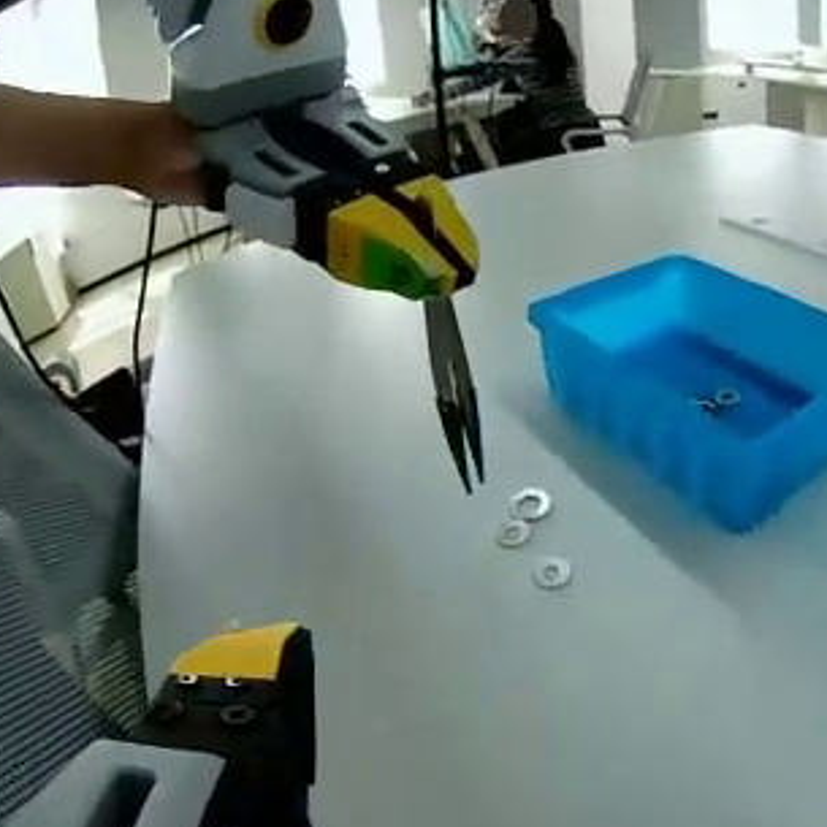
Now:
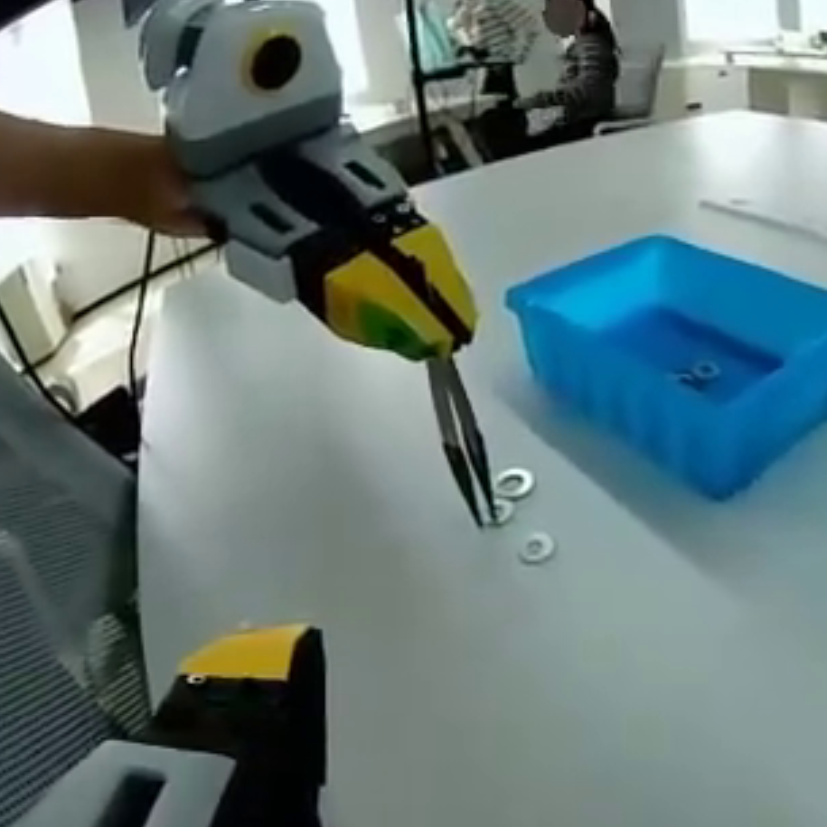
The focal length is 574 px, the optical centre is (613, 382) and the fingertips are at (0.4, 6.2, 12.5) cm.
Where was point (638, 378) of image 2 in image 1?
[660, 402]
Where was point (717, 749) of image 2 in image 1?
[727, 779]
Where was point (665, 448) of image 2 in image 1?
[686, 477]
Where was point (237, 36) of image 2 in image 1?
out of view
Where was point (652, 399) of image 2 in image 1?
[673, 426]
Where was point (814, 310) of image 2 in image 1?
out of view
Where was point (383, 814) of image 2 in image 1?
[370, 823]
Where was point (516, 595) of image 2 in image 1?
[530, 618]
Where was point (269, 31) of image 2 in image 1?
out of view
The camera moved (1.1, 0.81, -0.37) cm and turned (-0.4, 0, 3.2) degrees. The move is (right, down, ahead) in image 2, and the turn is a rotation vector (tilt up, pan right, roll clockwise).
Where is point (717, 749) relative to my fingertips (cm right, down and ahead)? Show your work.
In image 1: (727, 779)
Lens distortion: too large to triangulate
Depth by eye ~ 15.0 cm
Right of the camera ~ 3.2 cm
Down from the camera ~ 11.4 cm
Offset = (right, down, depth) - fingertips = (3.2, 11.4, 15.0) - (0.4, 6.2, 12.5) = (2.8, 5.2, 2.5) cm
Between the fingers? no
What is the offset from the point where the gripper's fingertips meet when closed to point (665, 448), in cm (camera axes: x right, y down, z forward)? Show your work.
In image 1: (686, 477)
Lens distortion: small
Without the rotation = (686, 477) rotated by (0.4, 0, -3.2) degrees = (691, 469)
Disparity in x = 691 - 665 = 26 px
Pixels from centre = 691 - 613 = 78 px
Depth = (focal length * move right - pixels from centre * move ahead) / disparity = (574 * 1.1 - 78 * (-0.37)) / 26 = (631.4 - (-28.86)) / 26 = 660.26 / 26 = 25.4 cm
Right of the camera = (x - centre x) * depth / focal length = (665 - 613) * 25.4 / 574 = 2.3 cm
Down from the camera = (y - centre y) * depth / focal length = (448 - 382) * 25.4 / 574 = 2.9 cm
Offset = (right, down, depth) - fingertips = (2.3, 2.9, 25.4) - (0.4, 6.2, 12.5) = (1.9, -3.3, 12.9) cm
Between the fingers? no
